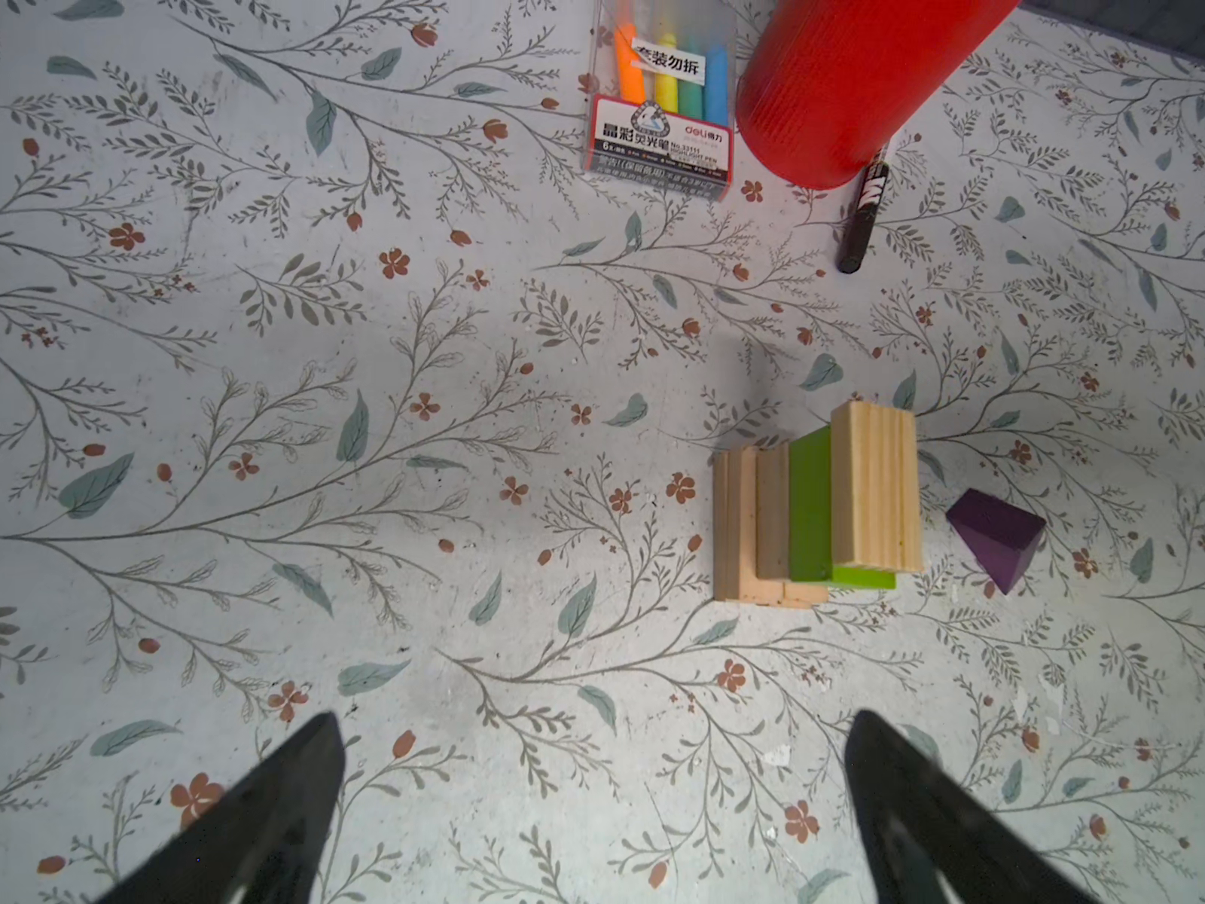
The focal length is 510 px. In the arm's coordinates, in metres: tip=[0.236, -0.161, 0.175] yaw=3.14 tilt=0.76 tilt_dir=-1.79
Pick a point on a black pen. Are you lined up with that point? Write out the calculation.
Black pen: at (864, 212)
Going straight down, the gripper lands at: (522, 658)
Gap right in the picture ≈ 0.218 m
Gap up in the picture ≈ 0.258 m
Picture right, in the arm's axes = (cos(yaw), sin(yaw)) = (cos(3.14), sin(3.14)) = (-1.000, 0.002)
Picture up, in the arm's axes = (-sin(yaw), cos(yaw)) = (-0.002, -1.000)
Move = gap right * picture right + gap up * picture up = 0.218 * (-1.000, 0.002) + 0.258 * (-0.002, -1.000) = (-0.219, -0.258) m
Goal = tip + move = (0.236, -0.161) + (-0.219, -0.258) = (0.017, -0.419) m
Distance to move = sqrt((-0.219)^2 + (-0.258)^2) = 0.338 m
Lined up (within 0.02 m)? 0.338 >= 0.02, so no
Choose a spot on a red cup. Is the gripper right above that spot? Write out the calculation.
Red cup: at (847, 85)
Going straight down, the gripper lands at: (522, 658)
Gap right in the picture ≈ 0.169 m
Gap up in the picture ≈ 0.287 m
Picture right, in the arm's axes = (cos(yaw), sin(yaw)) = (cos(3.14), sin(3.14)) = (-1.000, 0.002)
Picture up, in the arm's axes = (-sin(yaw), cos(yaw)) = (-0.002, -1.000)
Move = gap right * picture right + gap up * picture up = 0.169 * (-1.000, 0.002) + 0.287 * (-0.002, -1.000) = (-0.170, -0.287) m
Goal = tip + move = (0.236, -0.161) + (-0.170, -0.287) = (0.066, -0.448) m
Distance to move = sqrt((-0.170)^2 + (-0.287)^2) = 0.334 m
Lined up (within 0.02 m)? 0.334 >= 0.02, so no
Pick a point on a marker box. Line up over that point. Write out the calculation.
Marker box: at (659, 102)
Going straight down, the gripper lands at: (522, 658)
Gap right in the picture ≈ 0.076 m
Gap up in the picture ≈ 0.313 m
Picture right, in the arm's axes = (cos(yaw), sin(yaw)) = (cos(3.14), sin(3.14)) = (-1.000, 0.002)
Picture up, in the arm's axes = (-sin(yaw), cos(yaw)) = (-0.002, -1.000)
Move = gap right * picture right + gap up * picture up = 0.076 * (-1.000, 0.002) + 0.313 * (-0.002, -1.000) = (-0.077, -0.313) m
Goal = tip + move = (0.236, -0.161) + (-0.077, -0.313) = (0.159, -0.474) m
Distance to move = sqrt((-0.077)^2 + (-0.313)^2) = 0.322 m
Lined up before the move (within 0.02 m)? 0.322 >= 0.02, so no
